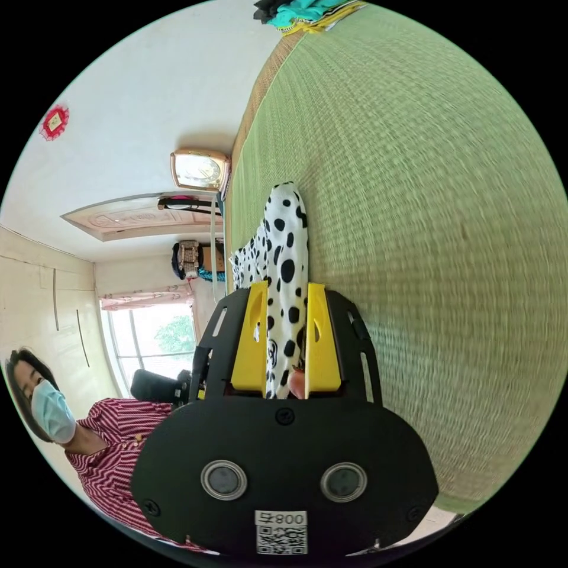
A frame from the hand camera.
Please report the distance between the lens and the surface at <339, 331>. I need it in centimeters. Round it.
The camera is 8 centimeters from the surface at <339, 331>.

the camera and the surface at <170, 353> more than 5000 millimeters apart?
no

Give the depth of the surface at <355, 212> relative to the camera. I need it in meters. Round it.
That's 0.10 meters.

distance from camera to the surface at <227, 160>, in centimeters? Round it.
I'd say 57 centimeters.

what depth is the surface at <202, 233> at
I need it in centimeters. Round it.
Estimated at 155 centimeters.

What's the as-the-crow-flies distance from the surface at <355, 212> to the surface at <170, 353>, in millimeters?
I get 3002 millimeters.

